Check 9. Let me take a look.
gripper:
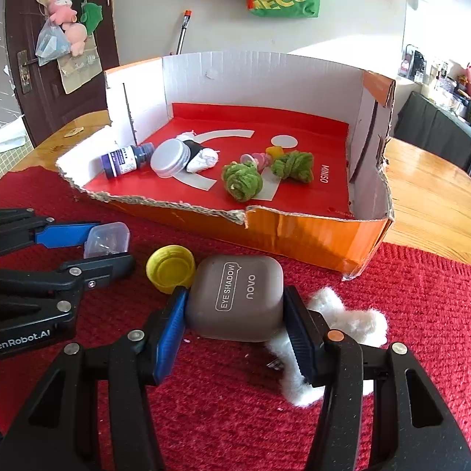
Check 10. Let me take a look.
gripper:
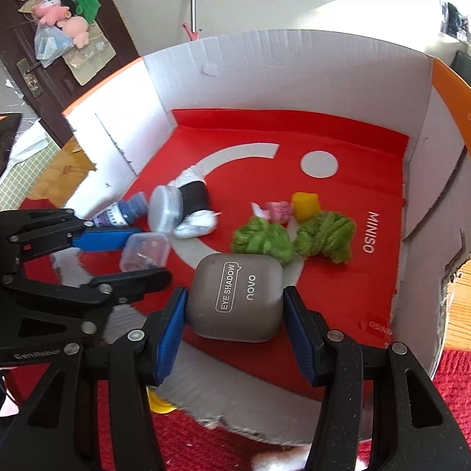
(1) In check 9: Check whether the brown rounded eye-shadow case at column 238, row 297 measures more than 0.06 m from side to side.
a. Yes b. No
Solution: b
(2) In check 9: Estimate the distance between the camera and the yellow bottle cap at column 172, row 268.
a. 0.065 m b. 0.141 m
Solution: b
